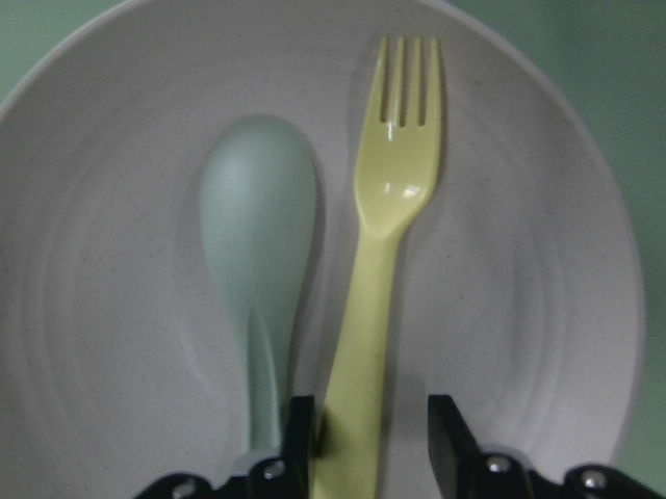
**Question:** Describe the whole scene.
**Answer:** A pale yellow fork and a grey-green spoon lie side by side on a round, light-coloured plate. The plate rests on a green surface, and the dark fingers of a gripper show at the bottom edge.

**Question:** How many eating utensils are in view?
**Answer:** There are two eating utensils in view.

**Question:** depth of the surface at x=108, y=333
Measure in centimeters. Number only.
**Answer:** 15.9

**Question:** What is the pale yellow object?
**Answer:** It is a fork.

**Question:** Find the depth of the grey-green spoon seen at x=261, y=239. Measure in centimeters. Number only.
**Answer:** 14.6

